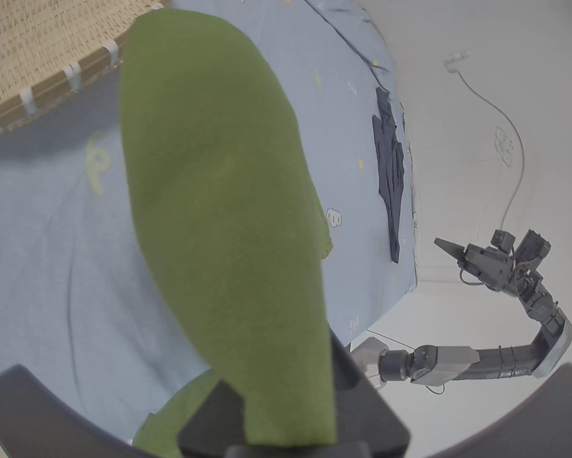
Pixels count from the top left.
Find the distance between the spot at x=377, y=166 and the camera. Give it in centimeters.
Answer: Maybe 57.9 cm.
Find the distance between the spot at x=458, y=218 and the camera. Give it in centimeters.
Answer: Maybe 78.9 cm.
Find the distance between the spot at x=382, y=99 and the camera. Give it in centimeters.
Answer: Maybe 66.1 cm.
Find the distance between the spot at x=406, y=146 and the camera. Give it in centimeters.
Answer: Maybe 94.2 cm.
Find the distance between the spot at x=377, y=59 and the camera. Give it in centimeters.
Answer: Maybe 61.1 cm.
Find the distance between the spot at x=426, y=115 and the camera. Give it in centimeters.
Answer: Maybe 90.7 cm.
